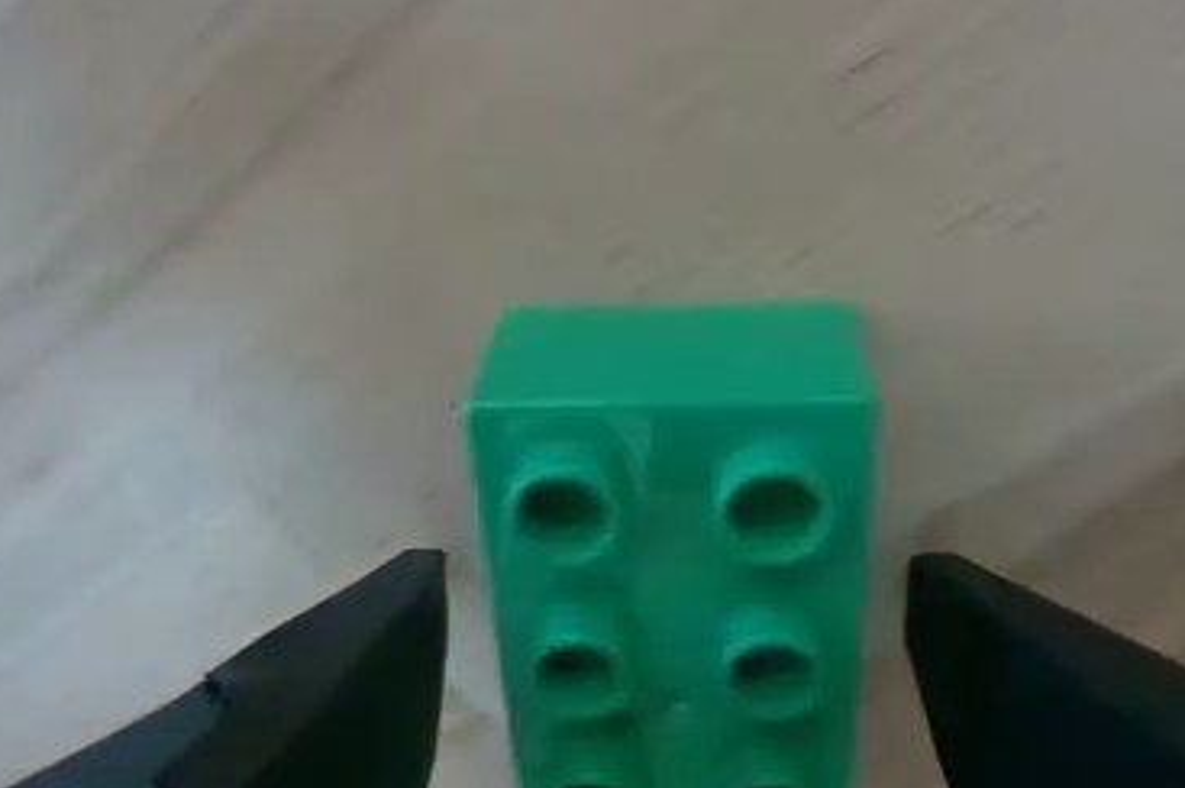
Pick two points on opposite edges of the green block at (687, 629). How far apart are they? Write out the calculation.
Actual size ≈ 3.1 cm
Endpoints: (498, 629), (860, 629)
Size in pixels = 860 - 498 = 362 px
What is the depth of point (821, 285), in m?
0.092
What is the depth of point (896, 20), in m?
0.081
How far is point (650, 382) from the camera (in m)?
0.083
